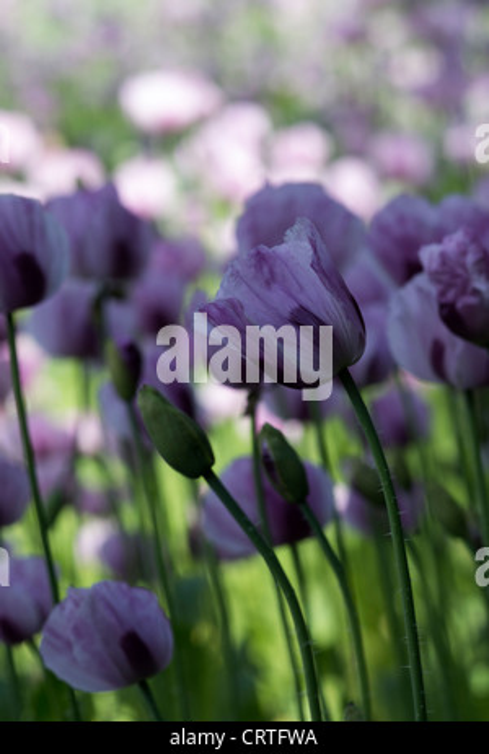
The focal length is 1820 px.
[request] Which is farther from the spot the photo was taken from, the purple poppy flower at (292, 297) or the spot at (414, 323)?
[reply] The spot at (414, 323), it's more distant.
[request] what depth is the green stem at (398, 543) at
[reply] About 54.5 cm from the camera.
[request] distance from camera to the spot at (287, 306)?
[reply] 55.1 cm.
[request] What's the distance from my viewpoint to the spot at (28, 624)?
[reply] It's roughly 70.4 cm from the lens.
